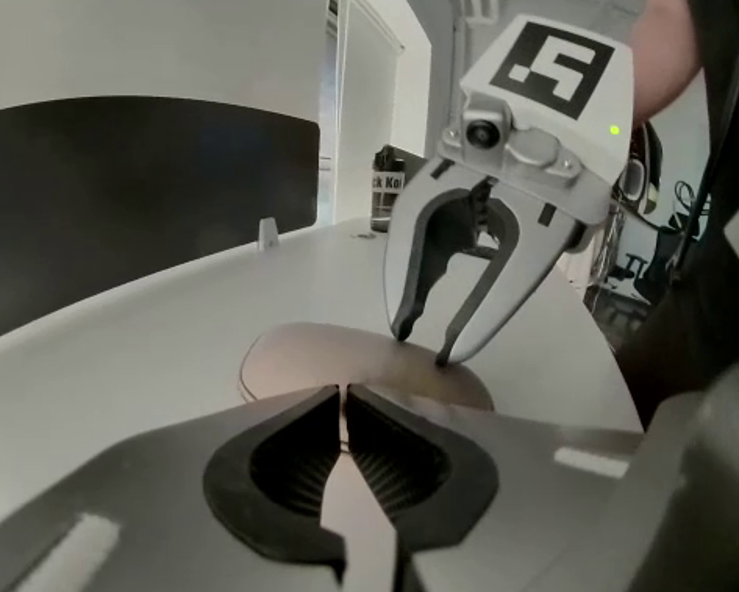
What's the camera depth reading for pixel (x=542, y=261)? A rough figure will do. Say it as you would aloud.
ten centimetres
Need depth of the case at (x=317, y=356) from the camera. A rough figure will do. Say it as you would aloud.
thirteen centimetres
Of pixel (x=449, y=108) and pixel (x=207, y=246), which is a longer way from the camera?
pixel (x=449, y=108)
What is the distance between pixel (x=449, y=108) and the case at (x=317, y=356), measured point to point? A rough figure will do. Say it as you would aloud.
two hundred ninety-eight centimetres
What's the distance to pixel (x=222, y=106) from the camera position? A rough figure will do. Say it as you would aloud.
twenty-five centimetres
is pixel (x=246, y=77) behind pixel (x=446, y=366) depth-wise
yes
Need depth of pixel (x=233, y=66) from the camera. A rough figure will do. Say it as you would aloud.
thirty-six centimetres
